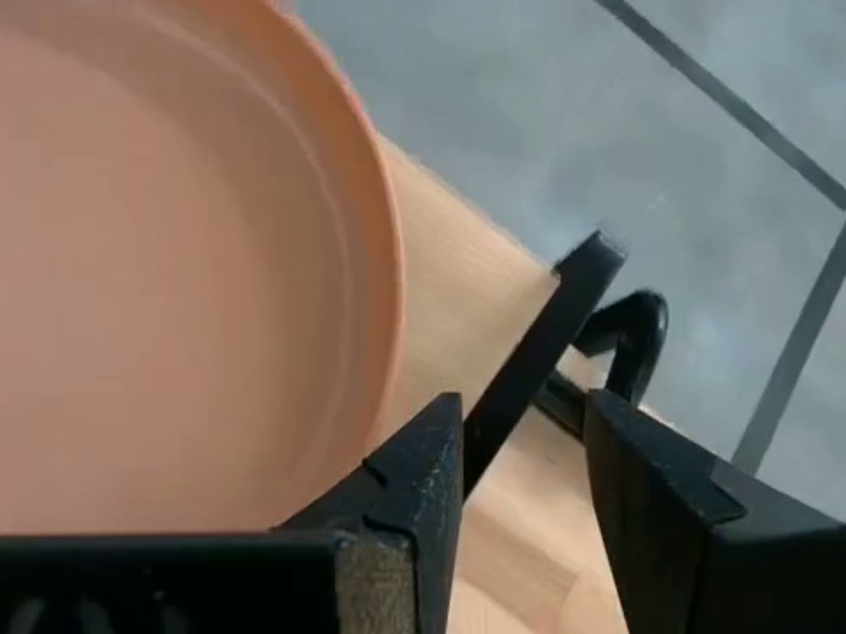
As seen in the picture, which way should the gripper move horizontally to close the gap between itself and the peach plate at x=110, y=282?
(1) left (2) right
(1) left
Using the wrist camera's axes, express the position of the peach plate at x=110, y=282 relative to the black shelf leg at x=541, y=344 as left/right, up/down and forward/back distances.
(1) right: 111 millimeters, up: 16 millimeters, forward: 1 millimeter (2) left: 111 millimeters, up: 16 millimeters, forward: 1 millimeter
(2) left: 111 millimeters, up: 16 millimeters, forward: 1 millimeter
